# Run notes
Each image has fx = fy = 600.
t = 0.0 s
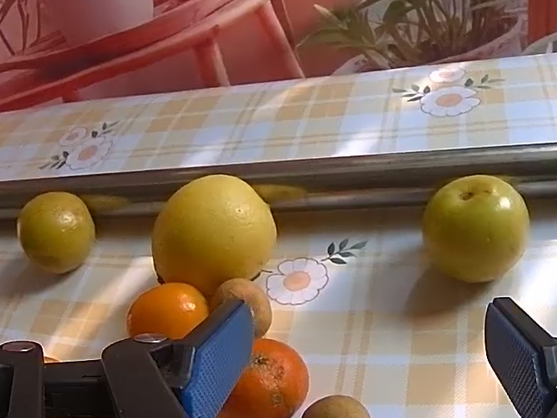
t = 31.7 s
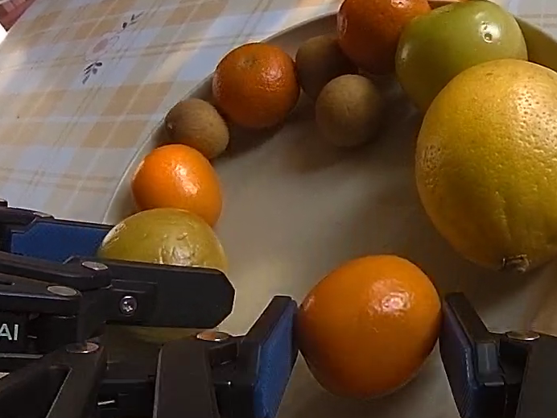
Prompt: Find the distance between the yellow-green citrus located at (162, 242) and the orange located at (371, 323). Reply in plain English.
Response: About 8.9 centimetres apart.

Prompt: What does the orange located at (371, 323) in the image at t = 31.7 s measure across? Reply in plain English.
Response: I'd put it at 3.4 centimetres.

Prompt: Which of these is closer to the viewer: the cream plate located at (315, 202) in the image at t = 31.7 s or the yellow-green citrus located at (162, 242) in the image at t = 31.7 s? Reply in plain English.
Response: The yellow-green citrus is nearer the lens.

